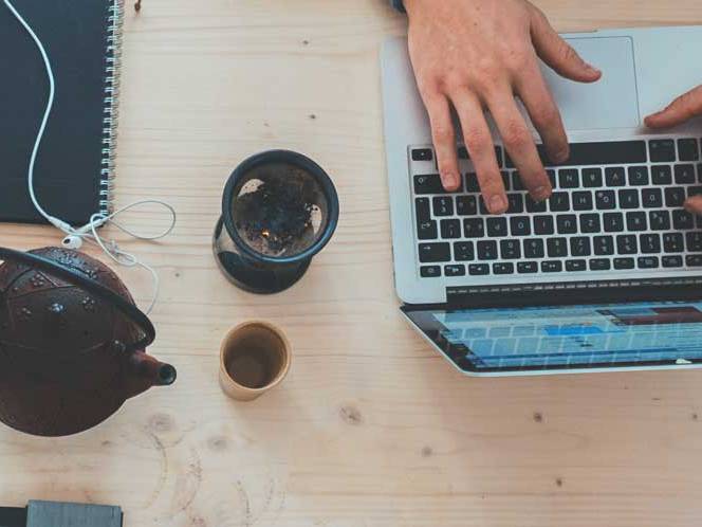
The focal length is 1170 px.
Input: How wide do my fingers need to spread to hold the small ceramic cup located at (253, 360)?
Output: It measures about 0.055 metres.
